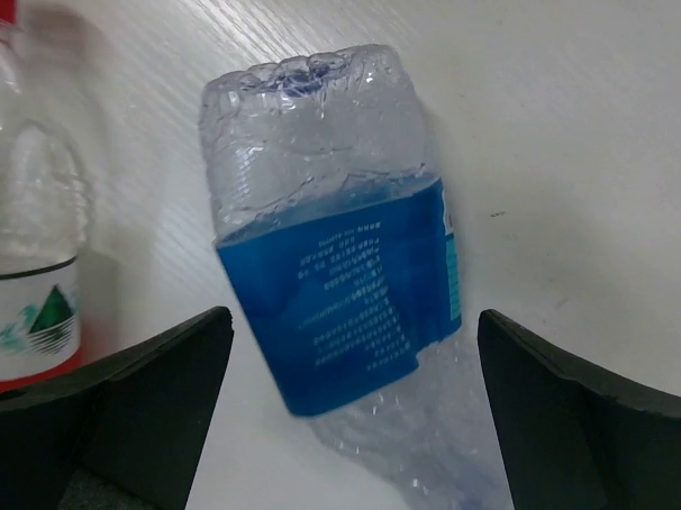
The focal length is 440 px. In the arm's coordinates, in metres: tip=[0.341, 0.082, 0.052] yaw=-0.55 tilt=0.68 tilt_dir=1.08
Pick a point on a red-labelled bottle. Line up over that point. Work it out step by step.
Red-labelled bottle: at (34, 254)
Going straight down, the gripper lands at: (352, 318)
Offset right in the picture ≈ -0.146 m
Offset up in the picture ≈ 0.014 m
Picture right, in the arm's axes = (cos(yaw), sin(yaw)) = (cos(-0.55), sin(-0.55)) = (0.853, -0.523)
Picture up, in the arm's axes = (-sin(yaw), cos(yaw)) = (0.523, 0.853)
Move = offset right · picture right + offset up · picture up = -0.146 · (0.853, -0.523) + 0.014 · (0.523, 0.853) = (-0.117, 0.088) m
New position = tip + move = (0.341, 0.082) + (-0.117, 0.088) = (0.224, 0.170) m
Distance to move = √((-0.117)² + 0.088²) = 0.146 m
Lined up to begin with (within 0.02 m)? 0.146 ≥ 0.02, so no
